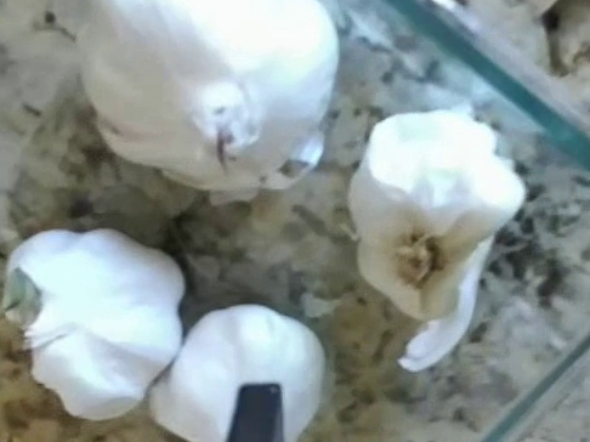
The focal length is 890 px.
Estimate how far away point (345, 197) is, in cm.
26.1
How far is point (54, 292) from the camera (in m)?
0.229
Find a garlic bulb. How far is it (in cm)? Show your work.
Position in the image: (208, 39)
Edges: (81, 34), (333, 78)
Span in the image = √((333 - 81)² + (78 - 34)²) = 256 px
Physical span ≈ 6.1 cm
Distance from the camera = focal length × physical span / span in the image = 890 × 6.1 / 256 = 21.2 cm
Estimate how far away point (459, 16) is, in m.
0.239
